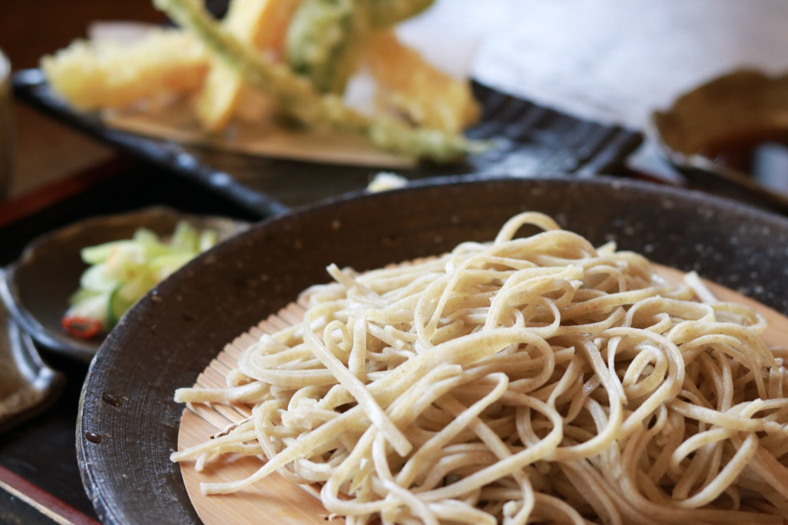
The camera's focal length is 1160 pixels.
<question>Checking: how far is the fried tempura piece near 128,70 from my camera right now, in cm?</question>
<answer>44.4 centimeters</answer>
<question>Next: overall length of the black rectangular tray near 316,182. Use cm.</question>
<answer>23.4 centimeters</answer>
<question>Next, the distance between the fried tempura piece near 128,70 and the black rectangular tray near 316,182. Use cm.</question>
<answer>8.6 centimeters</answer>
